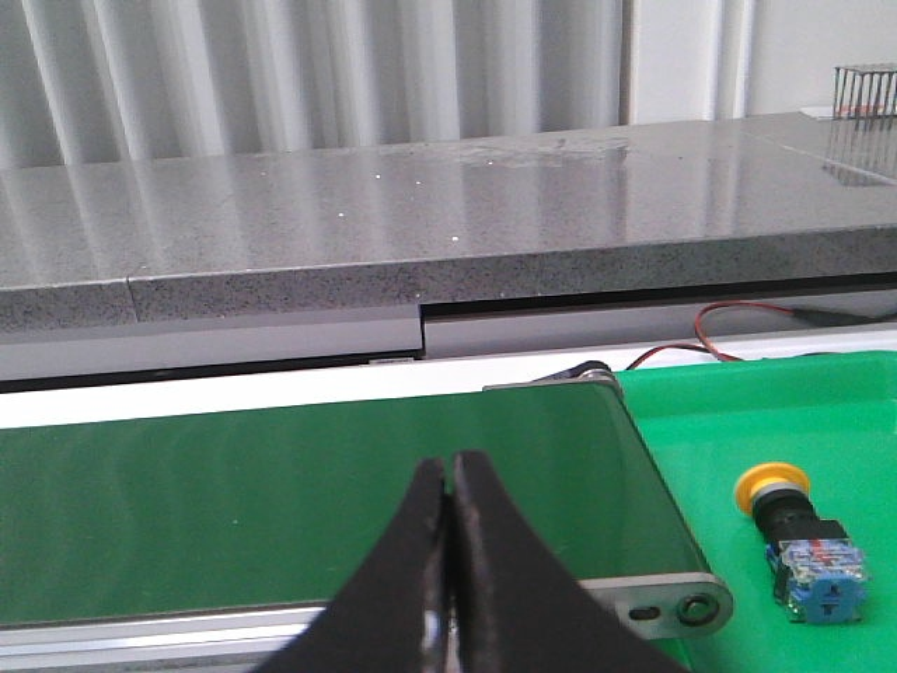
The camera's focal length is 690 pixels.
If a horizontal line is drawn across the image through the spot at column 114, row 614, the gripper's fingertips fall above it.
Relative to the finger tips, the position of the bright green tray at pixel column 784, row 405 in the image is higher.
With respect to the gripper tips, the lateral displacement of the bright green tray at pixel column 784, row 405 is 22.9 centimeters right.
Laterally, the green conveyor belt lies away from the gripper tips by 8.1 centimeters left.
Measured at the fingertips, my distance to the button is 27.1 centimeters.
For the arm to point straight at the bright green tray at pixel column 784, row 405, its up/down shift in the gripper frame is 15.3 centimeters down.
